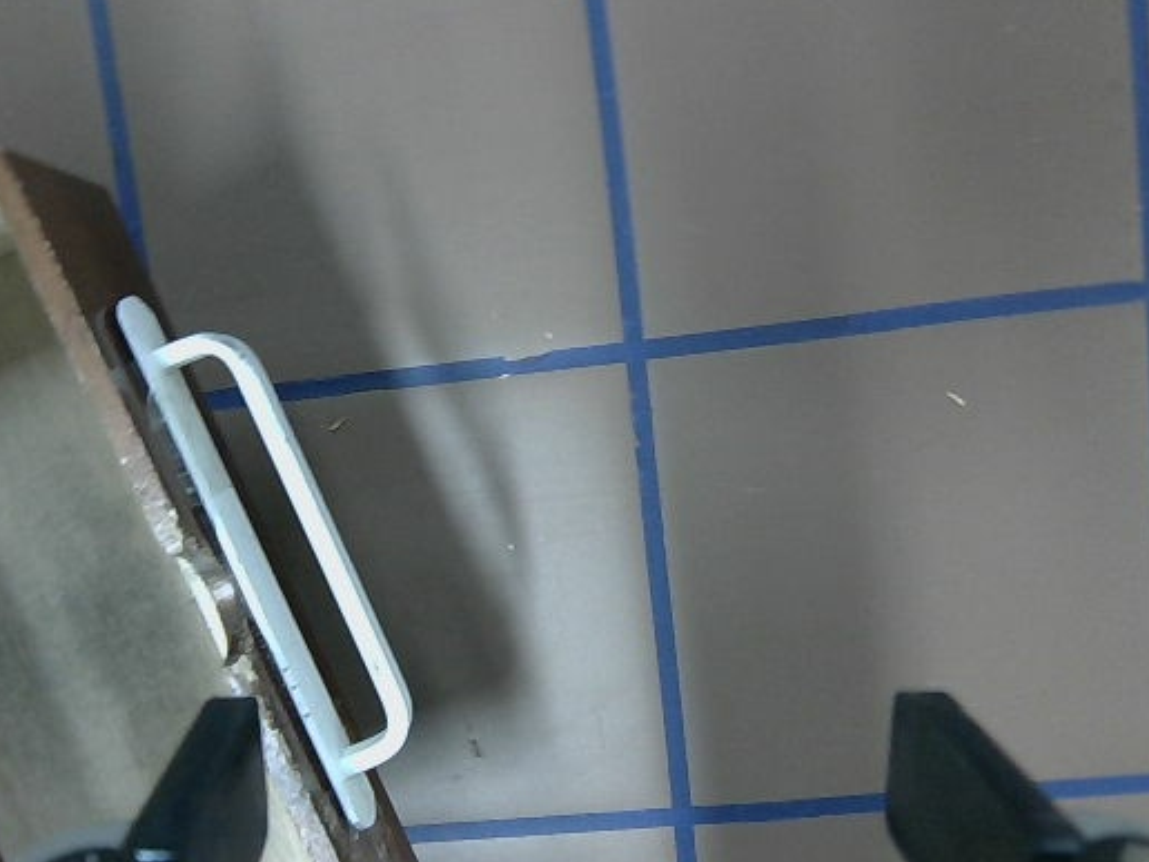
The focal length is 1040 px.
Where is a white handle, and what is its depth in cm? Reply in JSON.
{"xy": [161, 357], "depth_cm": 35.6}
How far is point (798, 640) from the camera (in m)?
0.506
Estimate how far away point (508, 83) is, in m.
0.483
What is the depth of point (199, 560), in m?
0.346
